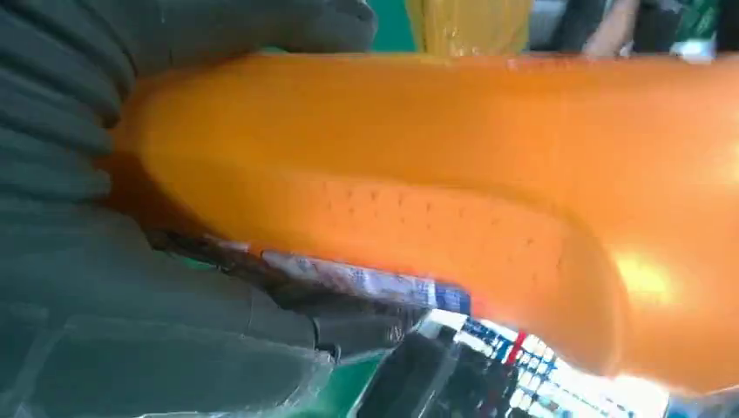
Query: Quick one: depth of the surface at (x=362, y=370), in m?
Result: 0.750 m.
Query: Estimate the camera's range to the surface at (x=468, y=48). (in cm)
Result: 56.0 cm.
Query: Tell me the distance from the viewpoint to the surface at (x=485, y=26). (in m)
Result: 0.576 m.
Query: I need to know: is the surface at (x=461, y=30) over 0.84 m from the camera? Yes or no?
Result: No.
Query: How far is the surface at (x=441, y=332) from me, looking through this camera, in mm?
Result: 1127 mm.
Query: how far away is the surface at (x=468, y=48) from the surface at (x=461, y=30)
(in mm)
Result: 44 mm.
